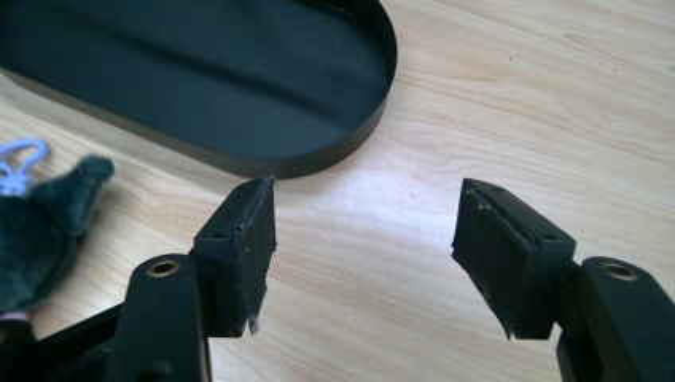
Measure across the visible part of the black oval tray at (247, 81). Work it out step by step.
Physical size ≈ 22.7 cm
Opposite edges: (32, 89), (387, 89)
Size in the image = 387 - 32 = 355 px
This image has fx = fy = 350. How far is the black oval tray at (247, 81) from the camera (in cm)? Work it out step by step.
Distance = focal length × physical size / size in the image = 350 × 22.7 / 355 = 22.4 cm
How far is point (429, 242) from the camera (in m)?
0.200
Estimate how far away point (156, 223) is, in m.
0.199
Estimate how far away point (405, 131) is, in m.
0.225
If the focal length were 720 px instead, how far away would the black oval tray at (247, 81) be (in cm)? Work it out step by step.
Distance = focal length × physical size / size in the image = 720 × 22.7 / 355 = 46.0 cm
